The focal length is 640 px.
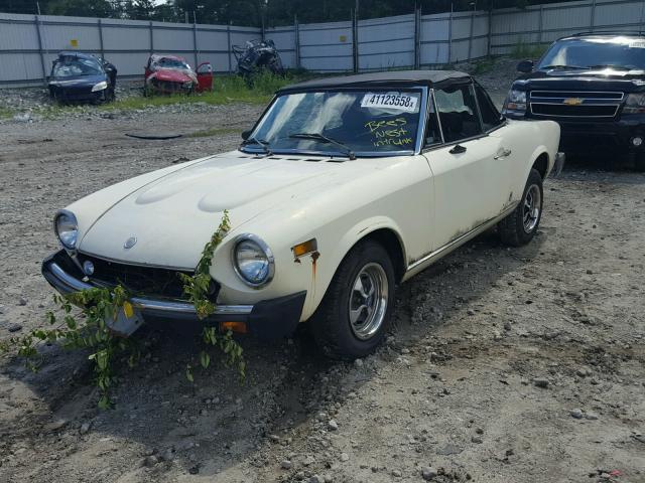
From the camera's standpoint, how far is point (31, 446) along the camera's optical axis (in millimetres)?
3107

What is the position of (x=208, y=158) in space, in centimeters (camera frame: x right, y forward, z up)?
(-89, 500, 65)

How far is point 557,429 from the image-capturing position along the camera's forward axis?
311cm

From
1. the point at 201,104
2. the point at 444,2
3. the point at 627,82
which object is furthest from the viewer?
the point at 444,2

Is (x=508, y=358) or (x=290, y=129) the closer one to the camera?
(x=508, y=358)

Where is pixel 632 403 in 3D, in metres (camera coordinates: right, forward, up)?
(1.60, 3.31, -0.84)

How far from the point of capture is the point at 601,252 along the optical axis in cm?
570

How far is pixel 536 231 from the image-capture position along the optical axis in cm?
632

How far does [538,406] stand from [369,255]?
1210mm

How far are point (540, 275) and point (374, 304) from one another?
6.34 feet

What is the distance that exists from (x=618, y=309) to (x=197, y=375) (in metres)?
2.91

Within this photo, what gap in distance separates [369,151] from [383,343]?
4.25ft

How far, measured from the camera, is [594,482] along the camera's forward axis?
271cm

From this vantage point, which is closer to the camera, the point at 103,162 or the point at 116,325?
the point at 116,325

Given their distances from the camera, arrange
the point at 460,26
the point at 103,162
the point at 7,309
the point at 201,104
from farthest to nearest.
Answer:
the point at 460,26
the point at 201,104
the point at 103,162
the point at 7,309

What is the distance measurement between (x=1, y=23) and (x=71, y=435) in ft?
79.8

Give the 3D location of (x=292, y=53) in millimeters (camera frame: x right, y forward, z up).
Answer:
(-1628, 35031, 10295)

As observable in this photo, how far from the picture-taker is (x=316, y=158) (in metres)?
4.36

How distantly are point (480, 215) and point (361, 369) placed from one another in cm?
180

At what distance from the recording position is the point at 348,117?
15.0 feet

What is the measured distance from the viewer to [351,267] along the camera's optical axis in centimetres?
355

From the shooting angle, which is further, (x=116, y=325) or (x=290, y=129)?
(x=290, y=129)

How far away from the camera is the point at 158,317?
326 centimetres
